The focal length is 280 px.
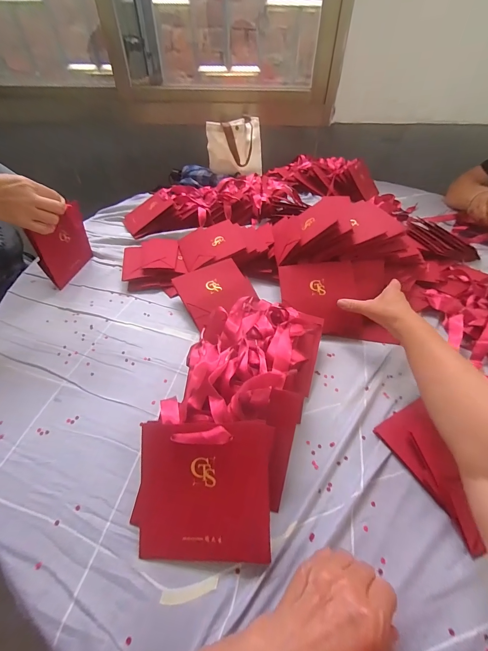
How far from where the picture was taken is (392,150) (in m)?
1.171

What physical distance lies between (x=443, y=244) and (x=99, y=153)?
138.7 cm

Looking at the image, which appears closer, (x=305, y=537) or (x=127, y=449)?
(x=305, y=537)

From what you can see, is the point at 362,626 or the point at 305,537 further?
the point at 305,537

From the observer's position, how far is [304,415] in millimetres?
419

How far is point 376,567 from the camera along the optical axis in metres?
0.300

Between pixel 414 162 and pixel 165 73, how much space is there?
1322mm

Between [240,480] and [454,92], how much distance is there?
1438 millimetres

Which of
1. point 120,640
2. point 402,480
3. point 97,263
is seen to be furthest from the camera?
point 97,263

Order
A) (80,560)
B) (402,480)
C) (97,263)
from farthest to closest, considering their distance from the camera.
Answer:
(97,263) → (402,480) → (80,560)

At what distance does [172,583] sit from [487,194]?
44.35 inches

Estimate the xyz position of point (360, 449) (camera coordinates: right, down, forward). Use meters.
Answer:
(0.158, 0.169, 0.386)

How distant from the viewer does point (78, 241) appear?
0.648 m

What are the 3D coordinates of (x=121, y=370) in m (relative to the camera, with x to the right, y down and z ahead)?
(-0.201, 0.074, 0.465)

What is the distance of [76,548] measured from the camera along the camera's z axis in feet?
1.009

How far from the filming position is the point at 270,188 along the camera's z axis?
882mm

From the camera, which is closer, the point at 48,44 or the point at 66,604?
the point at 66,604

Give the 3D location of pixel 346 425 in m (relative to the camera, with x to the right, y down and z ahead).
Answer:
(0.147, 0.144, 0.406)

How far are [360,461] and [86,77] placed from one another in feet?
6.290

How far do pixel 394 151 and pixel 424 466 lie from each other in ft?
4.185

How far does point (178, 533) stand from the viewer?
11.94 inches

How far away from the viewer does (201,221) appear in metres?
0.763

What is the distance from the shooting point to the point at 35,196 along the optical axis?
438mm
